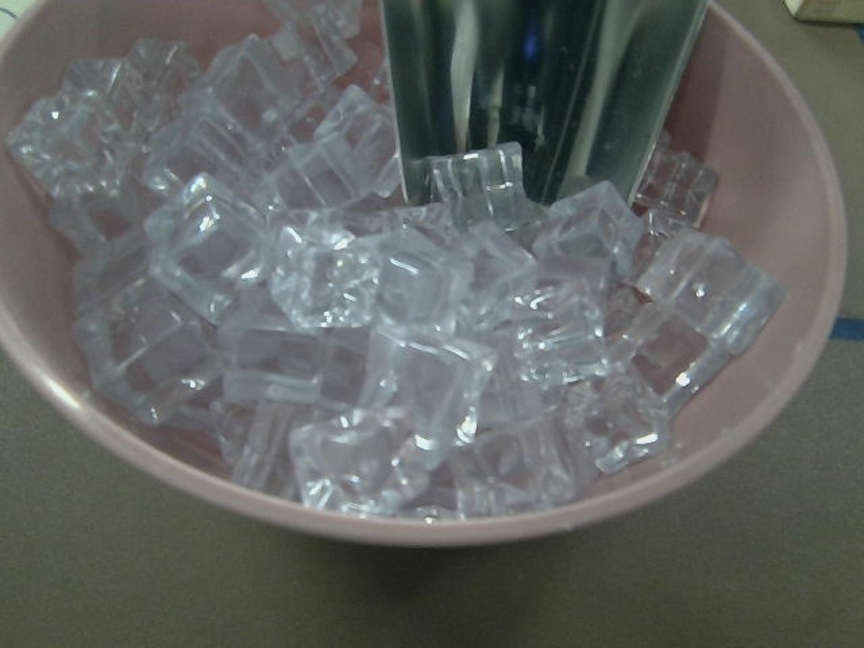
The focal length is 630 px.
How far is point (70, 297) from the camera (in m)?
0.148
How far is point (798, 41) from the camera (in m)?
0.346
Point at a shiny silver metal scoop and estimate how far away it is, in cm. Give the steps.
Pixel: (571, 80)
Edges: (393, 101), (670, 101)
Apparent span = 670 − 393 = 277 px
Physical span ≈ 8.3 cm
Distance = focal length × physical span ÷ apparent span = 630 × 8.3 ÷ 277 = 18.9 cm
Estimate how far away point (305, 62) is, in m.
0.205
